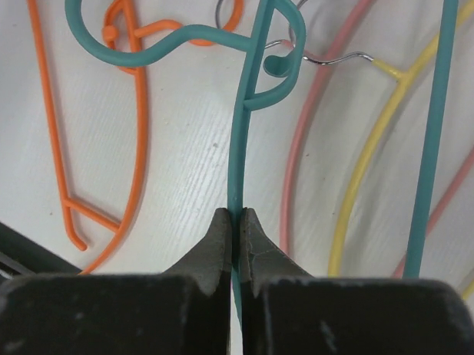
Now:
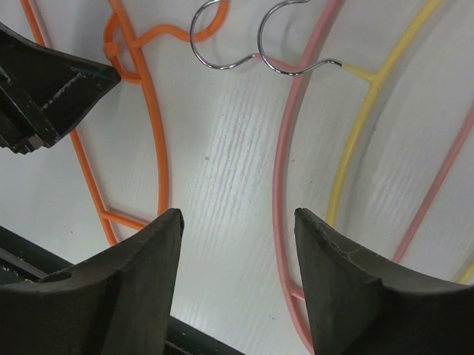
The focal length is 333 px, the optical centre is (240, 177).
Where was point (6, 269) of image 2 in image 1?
out of view
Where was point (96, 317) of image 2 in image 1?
on the gripper
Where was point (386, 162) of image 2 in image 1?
[404, 165]
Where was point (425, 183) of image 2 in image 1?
[440, 189]
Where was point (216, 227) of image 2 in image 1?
hidden
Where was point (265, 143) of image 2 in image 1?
[280, 135]
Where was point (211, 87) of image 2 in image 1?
[228, 71]
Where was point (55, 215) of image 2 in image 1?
[33, 195]
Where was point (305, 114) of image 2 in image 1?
[325, 108]
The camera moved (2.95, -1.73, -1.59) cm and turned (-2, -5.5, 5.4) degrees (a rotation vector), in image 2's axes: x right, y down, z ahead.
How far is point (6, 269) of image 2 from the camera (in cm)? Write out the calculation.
Match in image 1: out of view, so can't triangulate
Depth ≈ 36.4 cm
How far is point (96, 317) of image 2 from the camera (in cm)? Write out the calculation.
Match in image 1: it moves with the camera, so can't triangulate
Depth ≈ 6.2 cm
